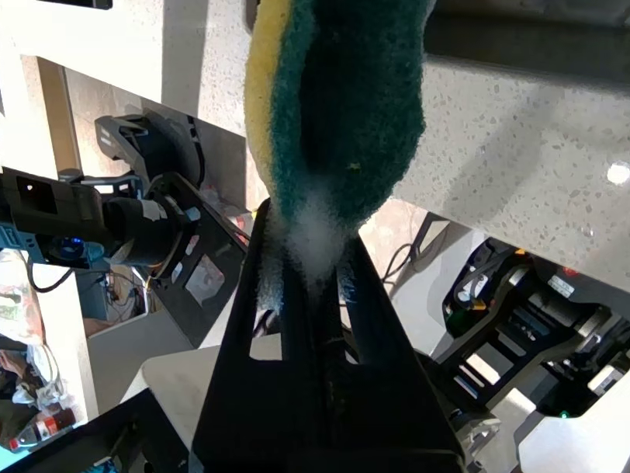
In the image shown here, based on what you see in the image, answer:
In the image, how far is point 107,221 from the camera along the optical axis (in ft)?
1.822

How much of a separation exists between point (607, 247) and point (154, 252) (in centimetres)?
48.4

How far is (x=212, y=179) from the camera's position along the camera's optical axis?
215.9cm

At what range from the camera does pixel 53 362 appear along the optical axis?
1604 millimetres

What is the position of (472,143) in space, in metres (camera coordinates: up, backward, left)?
(0.058, -0.326, -0.097)

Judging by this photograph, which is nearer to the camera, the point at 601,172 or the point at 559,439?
the point at 601,172

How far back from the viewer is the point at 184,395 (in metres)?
0.325

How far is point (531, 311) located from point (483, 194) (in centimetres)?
79.3

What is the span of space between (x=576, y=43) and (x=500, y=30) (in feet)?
0.231

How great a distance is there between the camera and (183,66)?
0.537 metres

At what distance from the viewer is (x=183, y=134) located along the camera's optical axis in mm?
2203

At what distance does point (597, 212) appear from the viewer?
0.945ft

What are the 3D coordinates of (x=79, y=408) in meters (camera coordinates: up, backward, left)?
(-0.570, -1.581, 0.777)

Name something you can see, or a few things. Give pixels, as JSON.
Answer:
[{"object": "sponge", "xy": [345, 90]}]

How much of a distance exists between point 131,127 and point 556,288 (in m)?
1.937

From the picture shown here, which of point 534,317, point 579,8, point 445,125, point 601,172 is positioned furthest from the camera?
point 534,317

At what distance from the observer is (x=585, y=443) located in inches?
39.51

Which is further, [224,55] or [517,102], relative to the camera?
[224,55]
